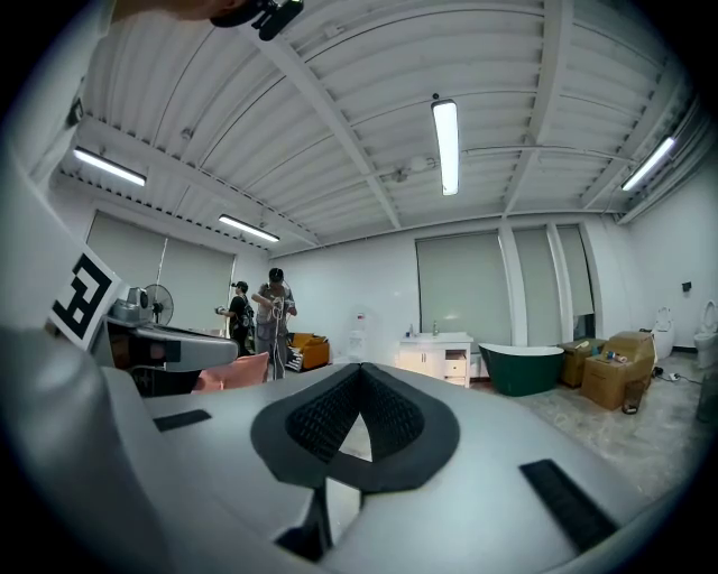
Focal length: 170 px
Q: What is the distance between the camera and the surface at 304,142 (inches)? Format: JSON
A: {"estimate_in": 59.0}
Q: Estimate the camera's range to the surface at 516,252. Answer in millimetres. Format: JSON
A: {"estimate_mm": 2257}
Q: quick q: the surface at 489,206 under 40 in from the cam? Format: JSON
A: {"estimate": false}
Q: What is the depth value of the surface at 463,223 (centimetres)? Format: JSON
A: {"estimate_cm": 277.4}
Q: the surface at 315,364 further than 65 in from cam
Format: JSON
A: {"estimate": true}
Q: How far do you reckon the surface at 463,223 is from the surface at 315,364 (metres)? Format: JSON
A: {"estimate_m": 3.849}
